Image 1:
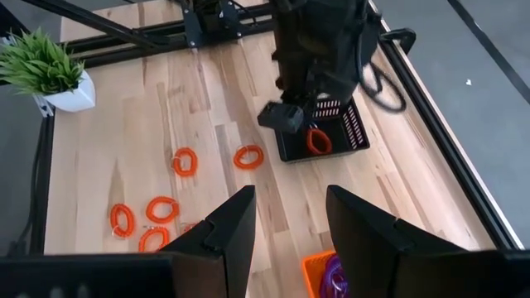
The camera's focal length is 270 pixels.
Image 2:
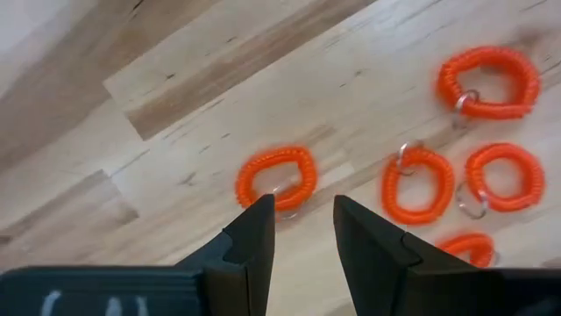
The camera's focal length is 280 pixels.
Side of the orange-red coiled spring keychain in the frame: right.
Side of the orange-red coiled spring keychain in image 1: left.
